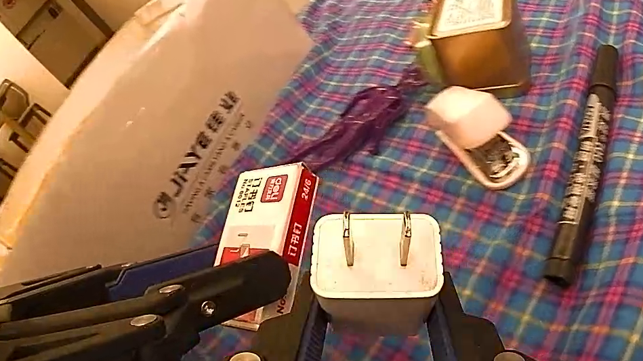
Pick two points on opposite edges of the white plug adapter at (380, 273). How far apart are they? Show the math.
Physical span ≈ 3.1 cm
Opposite edges: (311, 274), (442, 273)
Span in pixels = sqrt((442 - 311)^2 + (274 - 273)^2) = 131 px
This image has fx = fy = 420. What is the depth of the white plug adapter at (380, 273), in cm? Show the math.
Depth = focal length * physical span / span in pixels = 420 * 3.1 / 131 = 9.9 cm
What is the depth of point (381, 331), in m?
0.11
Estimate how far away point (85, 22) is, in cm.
430.5
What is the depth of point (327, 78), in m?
0.33
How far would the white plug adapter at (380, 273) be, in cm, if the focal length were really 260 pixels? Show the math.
Depth = focal length * physical span / span in pixels = 260 * 3.1 / 131 = 6.2 cm
